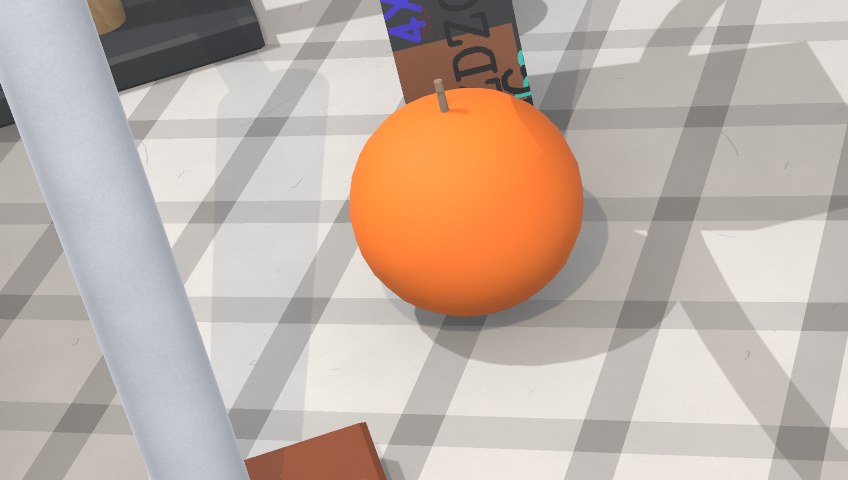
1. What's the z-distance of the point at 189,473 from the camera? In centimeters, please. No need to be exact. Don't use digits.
forty-eight centimetres
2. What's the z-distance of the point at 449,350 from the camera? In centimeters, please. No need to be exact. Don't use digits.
fifty-nine centimetres
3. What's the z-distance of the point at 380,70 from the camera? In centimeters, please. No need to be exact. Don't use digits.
seventy-five centimetres
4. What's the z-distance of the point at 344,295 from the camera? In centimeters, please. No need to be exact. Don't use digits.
sixty-three centimetres
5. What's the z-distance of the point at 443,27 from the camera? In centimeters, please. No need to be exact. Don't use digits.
sixty-one centimetres
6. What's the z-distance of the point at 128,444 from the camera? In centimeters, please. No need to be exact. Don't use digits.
fifty-nine centimetres
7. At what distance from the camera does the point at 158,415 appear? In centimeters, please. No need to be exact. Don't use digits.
forty-seven centimetres
